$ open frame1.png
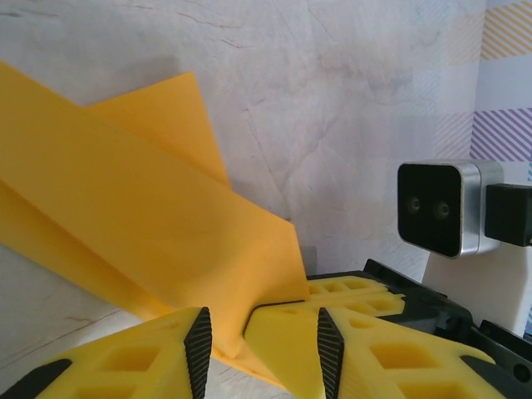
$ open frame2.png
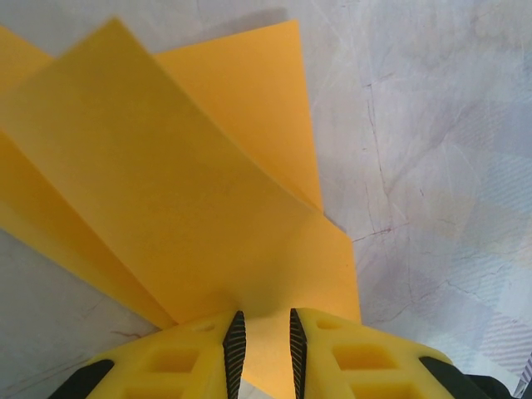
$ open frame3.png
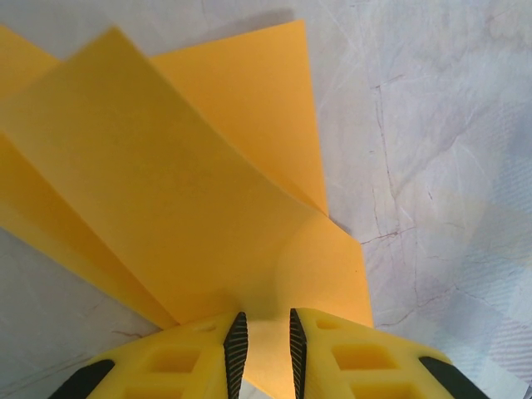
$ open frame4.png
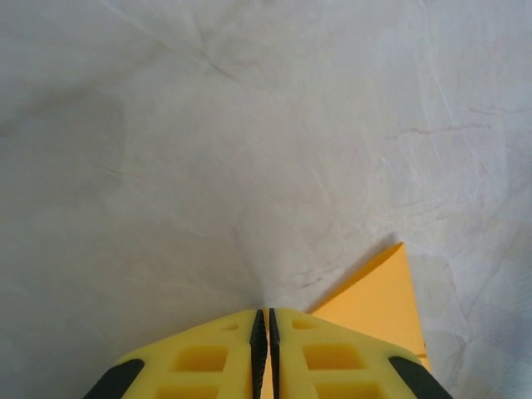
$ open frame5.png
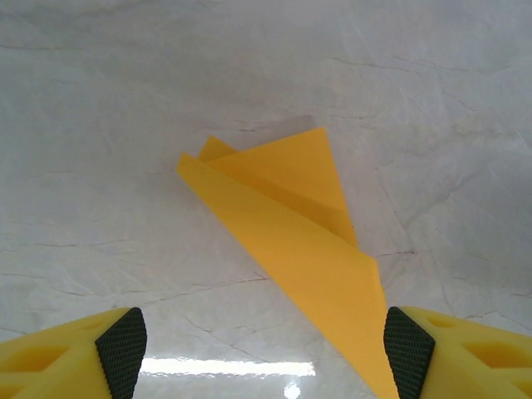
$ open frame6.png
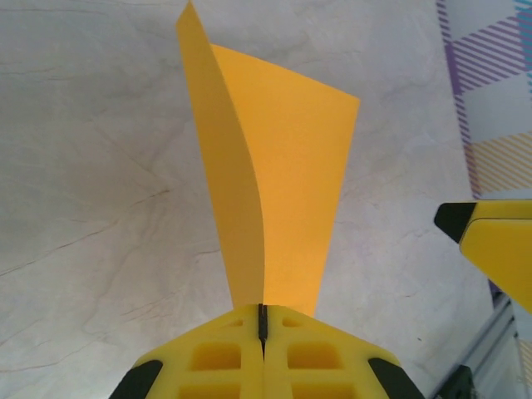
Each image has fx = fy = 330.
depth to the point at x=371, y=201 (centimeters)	33.5
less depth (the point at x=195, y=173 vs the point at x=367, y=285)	point at x=195, y=173
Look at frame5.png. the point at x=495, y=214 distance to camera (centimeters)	21.8
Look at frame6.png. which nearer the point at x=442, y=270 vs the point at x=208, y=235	point at x=208, y=235
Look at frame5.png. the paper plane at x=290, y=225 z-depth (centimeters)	17.6
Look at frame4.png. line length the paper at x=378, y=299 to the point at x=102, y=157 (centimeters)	10.4
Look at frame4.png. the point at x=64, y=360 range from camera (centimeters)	6.8
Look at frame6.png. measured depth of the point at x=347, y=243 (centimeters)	30.6
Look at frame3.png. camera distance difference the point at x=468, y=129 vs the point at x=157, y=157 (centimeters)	7.0
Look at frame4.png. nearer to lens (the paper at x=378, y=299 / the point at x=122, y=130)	point at x=122, y=130
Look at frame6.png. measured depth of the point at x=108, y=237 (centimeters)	18.0
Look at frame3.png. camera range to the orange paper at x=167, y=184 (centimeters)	6.8
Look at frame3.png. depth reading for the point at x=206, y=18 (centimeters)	6.2
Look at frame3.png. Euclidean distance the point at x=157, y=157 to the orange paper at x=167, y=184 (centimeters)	0.6
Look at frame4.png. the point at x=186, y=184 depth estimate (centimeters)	7.6
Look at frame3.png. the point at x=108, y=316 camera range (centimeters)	6.9
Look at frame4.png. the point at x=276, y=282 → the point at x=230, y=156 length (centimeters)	3.9
